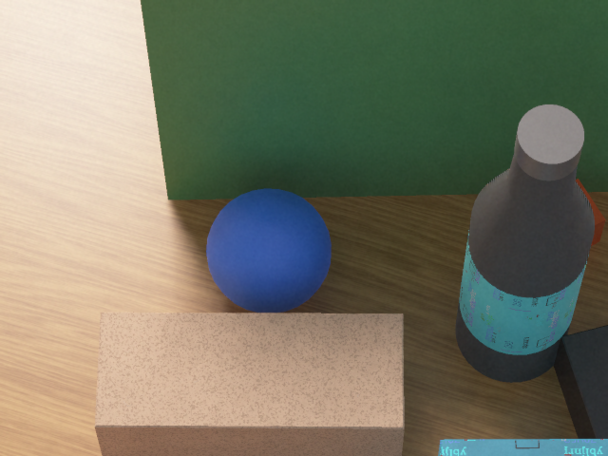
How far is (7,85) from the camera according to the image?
1283 millimetres

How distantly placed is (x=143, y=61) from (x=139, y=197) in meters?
0.09

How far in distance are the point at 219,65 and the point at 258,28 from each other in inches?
1.61

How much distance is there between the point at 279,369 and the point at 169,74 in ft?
0.52

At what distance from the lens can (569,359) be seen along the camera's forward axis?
45.85 inches

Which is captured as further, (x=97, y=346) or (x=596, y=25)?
(x=97, y=346)

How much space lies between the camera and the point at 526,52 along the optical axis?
110.8cm

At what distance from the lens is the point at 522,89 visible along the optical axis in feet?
3.75

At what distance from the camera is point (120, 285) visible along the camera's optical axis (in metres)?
1.23

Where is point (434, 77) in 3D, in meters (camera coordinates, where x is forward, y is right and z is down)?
(1.129, 0.065, -0.075)

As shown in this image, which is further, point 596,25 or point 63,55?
point 63,55

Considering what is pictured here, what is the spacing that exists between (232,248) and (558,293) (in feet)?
0.58

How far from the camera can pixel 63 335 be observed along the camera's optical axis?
3.996 feet

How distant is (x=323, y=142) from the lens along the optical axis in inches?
46.94

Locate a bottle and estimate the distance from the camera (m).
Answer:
(526, 252), 1.068 m

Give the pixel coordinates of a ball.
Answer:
[269,251]

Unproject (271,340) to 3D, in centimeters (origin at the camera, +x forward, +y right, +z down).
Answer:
(114.5, -1.7, 5.7)

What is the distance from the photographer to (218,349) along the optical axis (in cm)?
114.4

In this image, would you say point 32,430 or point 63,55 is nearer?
point 32,430
